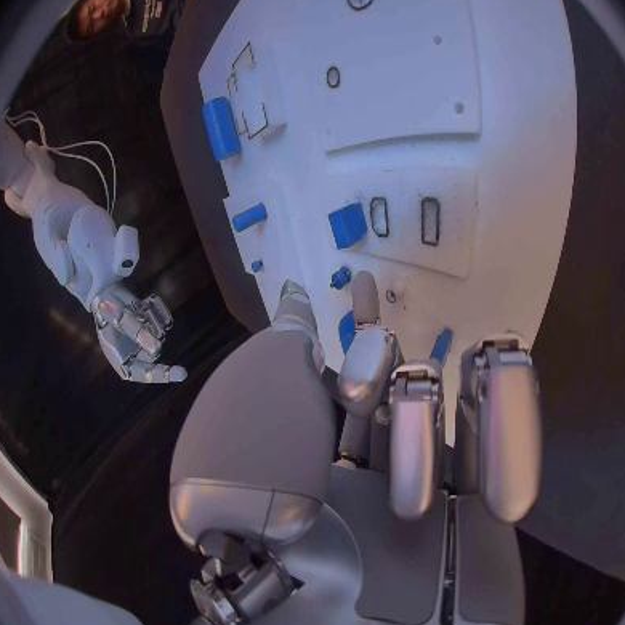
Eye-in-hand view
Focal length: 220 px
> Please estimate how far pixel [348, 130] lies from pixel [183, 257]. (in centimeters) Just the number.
124.2
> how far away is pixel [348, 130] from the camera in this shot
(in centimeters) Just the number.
13.2
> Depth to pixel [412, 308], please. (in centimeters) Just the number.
16.5
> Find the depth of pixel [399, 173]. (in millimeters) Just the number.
120
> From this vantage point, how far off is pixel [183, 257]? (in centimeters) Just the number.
110.9
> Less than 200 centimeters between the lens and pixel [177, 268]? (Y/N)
Y
